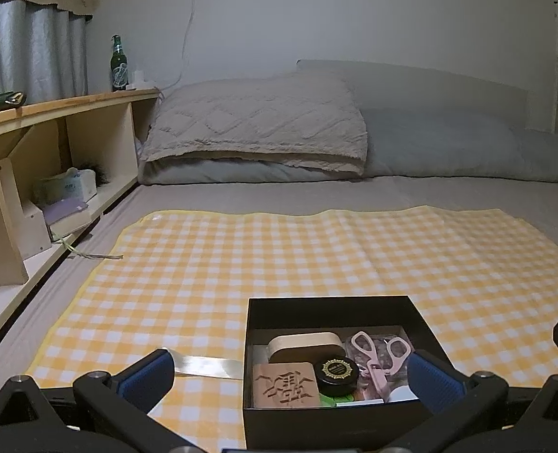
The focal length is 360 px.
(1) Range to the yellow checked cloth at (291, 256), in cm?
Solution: It's 64.2 cm away.
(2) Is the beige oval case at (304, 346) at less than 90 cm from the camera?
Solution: yes
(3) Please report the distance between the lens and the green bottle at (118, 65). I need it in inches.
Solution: The camera is 46.4 in from the green bottle at (118, 65).
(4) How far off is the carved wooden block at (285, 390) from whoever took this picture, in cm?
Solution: Its depth is about 30.4 cm.
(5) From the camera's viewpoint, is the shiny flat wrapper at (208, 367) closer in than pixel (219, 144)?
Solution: yes
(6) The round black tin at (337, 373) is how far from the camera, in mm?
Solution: 328 mm or so.
